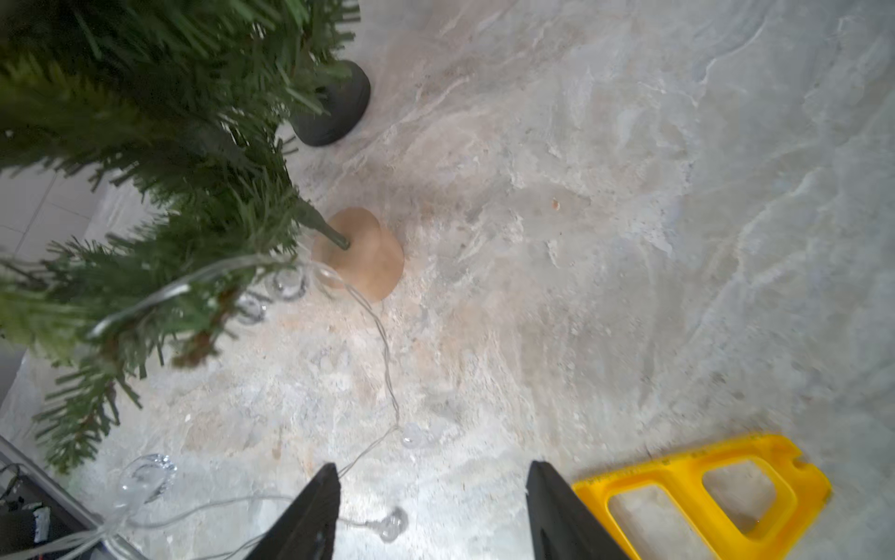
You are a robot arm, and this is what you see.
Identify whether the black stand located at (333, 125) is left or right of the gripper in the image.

left

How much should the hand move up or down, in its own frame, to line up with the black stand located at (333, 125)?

9.2 cm up.

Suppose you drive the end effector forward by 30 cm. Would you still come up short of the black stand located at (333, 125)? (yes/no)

Yes.

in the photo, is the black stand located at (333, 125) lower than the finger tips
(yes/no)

No.

